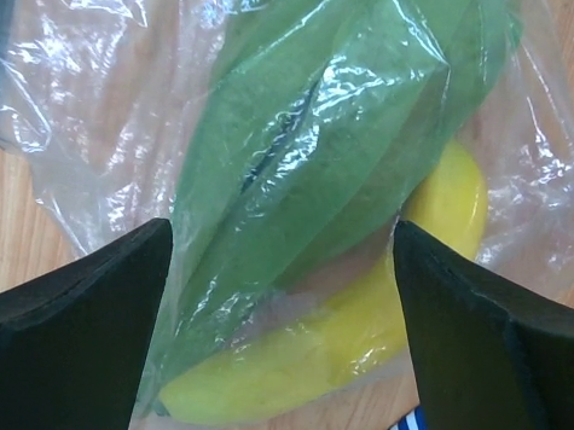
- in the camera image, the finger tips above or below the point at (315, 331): above
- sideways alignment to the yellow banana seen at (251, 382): 0.4 inches left
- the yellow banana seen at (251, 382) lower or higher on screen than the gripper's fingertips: lower
